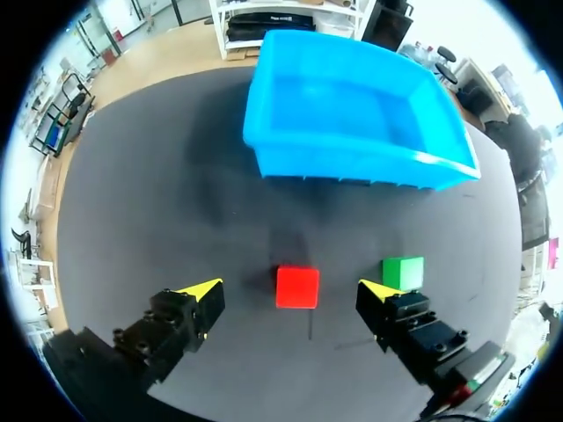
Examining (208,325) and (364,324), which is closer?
(208,325)

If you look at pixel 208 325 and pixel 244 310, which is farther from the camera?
pixel 244 310

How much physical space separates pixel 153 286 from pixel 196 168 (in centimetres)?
13.1

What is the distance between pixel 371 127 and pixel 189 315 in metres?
0.233

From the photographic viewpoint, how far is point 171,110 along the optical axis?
0.181 meters

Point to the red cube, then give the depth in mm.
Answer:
(298,287), 123 mm

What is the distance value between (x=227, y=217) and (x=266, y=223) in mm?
36

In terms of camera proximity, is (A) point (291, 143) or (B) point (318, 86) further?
(B) point (318, 86)

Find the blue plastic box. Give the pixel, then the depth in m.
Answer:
[352,123], 0.181 m

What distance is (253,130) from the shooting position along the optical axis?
0.098 m

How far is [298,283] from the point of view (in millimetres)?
124

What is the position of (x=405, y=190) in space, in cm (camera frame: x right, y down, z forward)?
(12.6, -2.7, 17.4)

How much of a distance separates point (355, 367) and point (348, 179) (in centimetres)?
19.9

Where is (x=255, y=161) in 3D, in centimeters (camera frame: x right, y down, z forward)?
(-3.3, -5.2, 17.1)

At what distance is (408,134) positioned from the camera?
187mm

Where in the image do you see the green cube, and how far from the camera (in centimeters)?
[404, 272], 12.9 centimeters

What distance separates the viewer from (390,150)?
0.332 feet

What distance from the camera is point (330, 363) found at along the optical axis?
0.137m

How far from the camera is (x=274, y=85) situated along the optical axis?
0.585 ft

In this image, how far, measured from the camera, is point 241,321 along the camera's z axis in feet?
0.467
